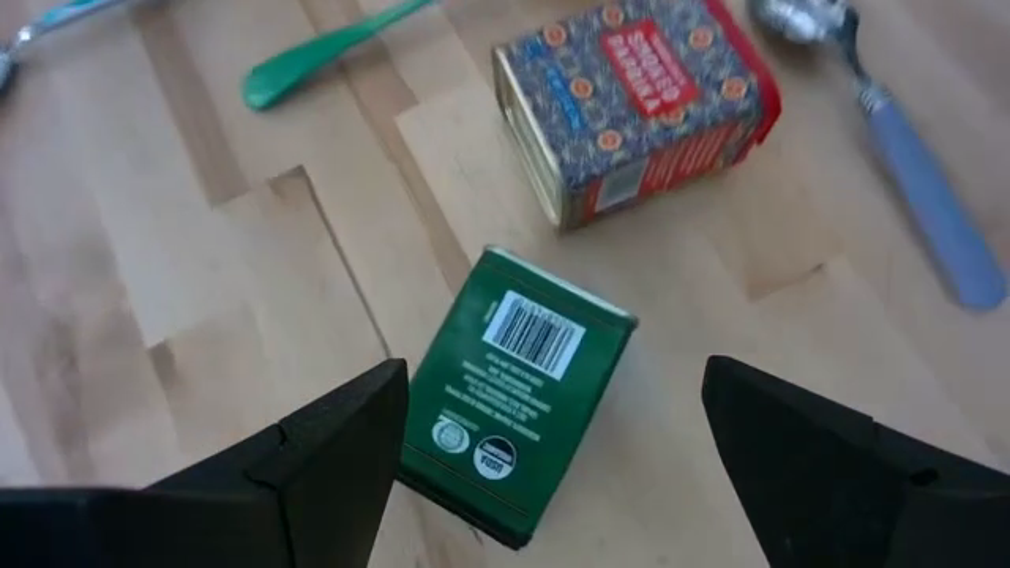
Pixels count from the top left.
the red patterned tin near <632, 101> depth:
6.9 inches
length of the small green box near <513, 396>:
3.3 inches
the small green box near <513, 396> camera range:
6.6 inches
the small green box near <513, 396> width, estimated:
2.3 inches
